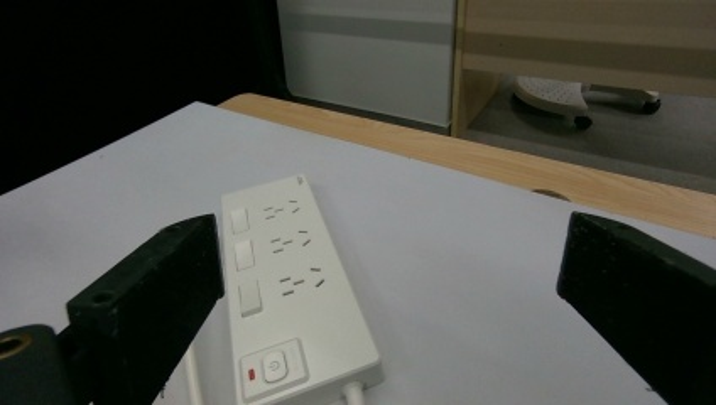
- Determine whether the strip seen at x=291, y=296 or pixel x=517, y=125 is closer to the camera.
- the strip seen at x=291, y=296
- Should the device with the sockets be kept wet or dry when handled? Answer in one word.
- Dry
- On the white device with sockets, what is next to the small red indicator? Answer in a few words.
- A power button
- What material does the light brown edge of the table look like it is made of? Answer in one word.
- Wood
- For pixel x=233, y=279 and pixel x=412, y=377, how much farther from the camera is the first?
- 0.043 meters
- With pixel x=230, y=129 as zero, what's the depth of pixel x=269, y=81?
- 0.908 meters
- Can you estimate how far pixel x=623, y=80 is from the strip seen at x=291, y=296?
- 1.336 meters
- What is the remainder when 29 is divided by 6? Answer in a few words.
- The remainder is 5
